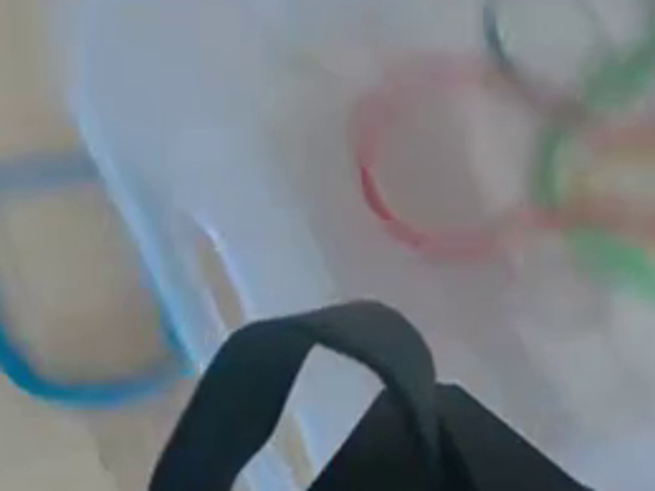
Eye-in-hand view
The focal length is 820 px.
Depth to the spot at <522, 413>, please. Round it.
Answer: Roughly 19 centimetres from the viewpoint.
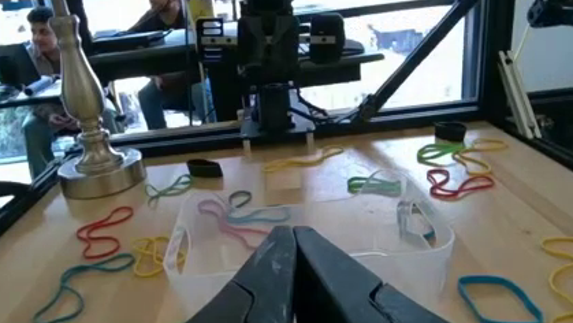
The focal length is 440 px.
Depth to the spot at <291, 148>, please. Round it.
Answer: Roughly 73 centimetres from the viewpoint.
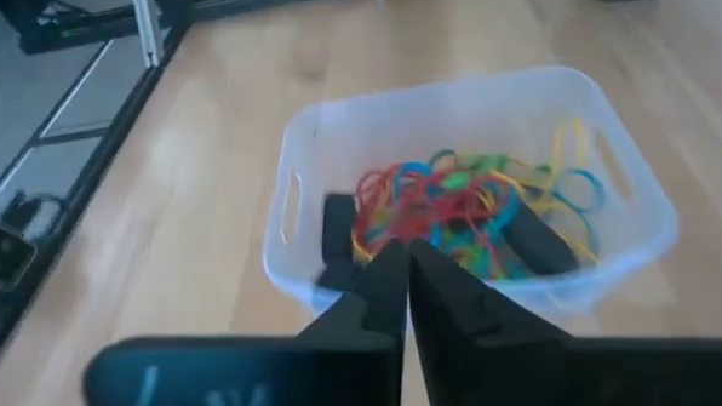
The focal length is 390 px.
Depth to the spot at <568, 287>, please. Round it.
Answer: Roughly 19 centimetres from the viewpoint.
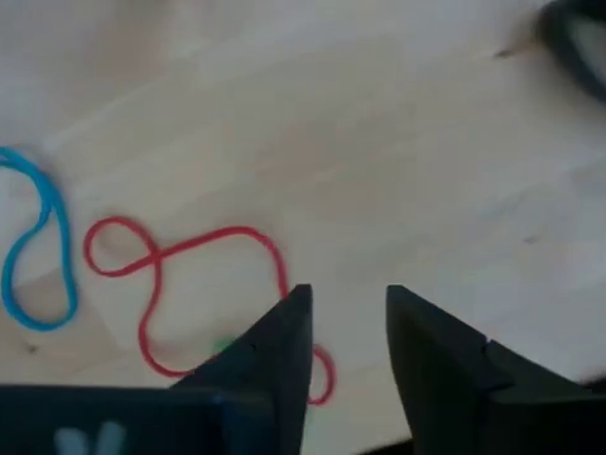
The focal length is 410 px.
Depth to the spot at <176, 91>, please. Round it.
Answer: Roughly 15 centimetres from the viewpoint.
